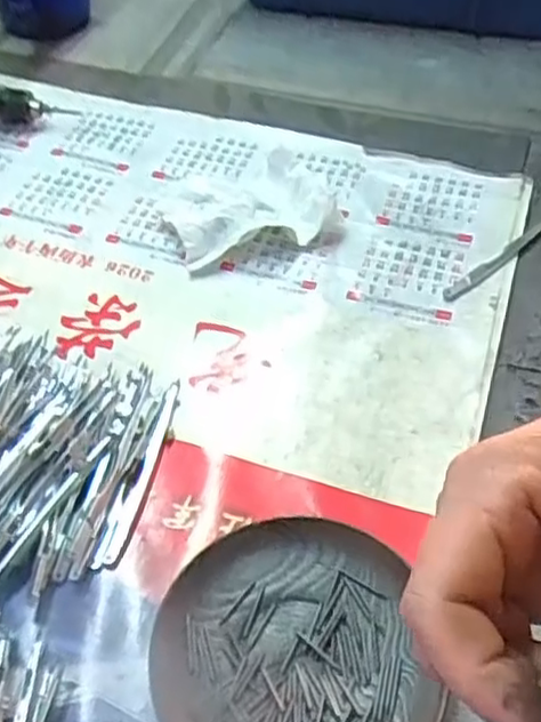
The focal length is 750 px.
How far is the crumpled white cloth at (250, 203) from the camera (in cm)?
48.8
